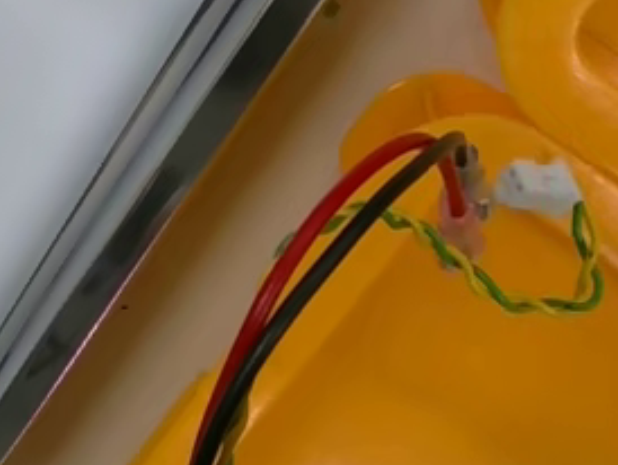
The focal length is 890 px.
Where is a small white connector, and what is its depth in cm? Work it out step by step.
Pixel: (555, 188)
Edges: (495, 188), (578, 188)
Apparent size = 578 - 495 = 83 px
True size ≈ 1.6 cm
Depth = focal length · true size / apparent size = 890 · 1.6 / 83 = 17.2 cm
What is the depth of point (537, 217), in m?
0.25
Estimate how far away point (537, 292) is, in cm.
25.7
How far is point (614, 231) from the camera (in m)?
0.18
